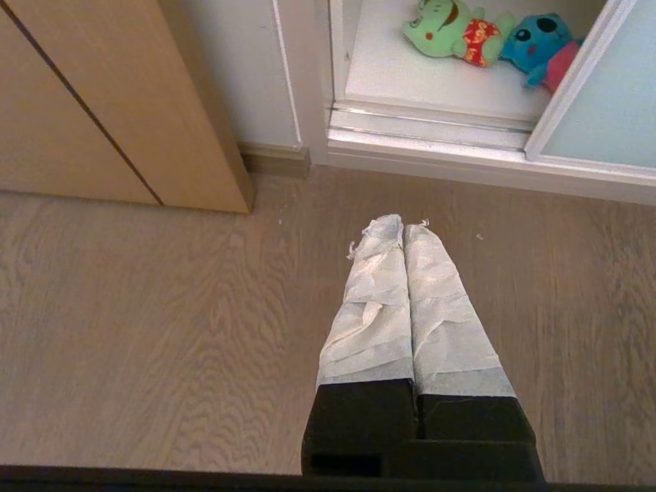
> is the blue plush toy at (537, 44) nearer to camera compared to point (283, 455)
No.
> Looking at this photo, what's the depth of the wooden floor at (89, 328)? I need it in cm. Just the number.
77.0
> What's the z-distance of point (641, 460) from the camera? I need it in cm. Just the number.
63.9
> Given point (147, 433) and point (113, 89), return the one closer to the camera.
point (113, 89)
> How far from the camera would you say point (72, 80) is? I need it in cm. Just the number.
53.9
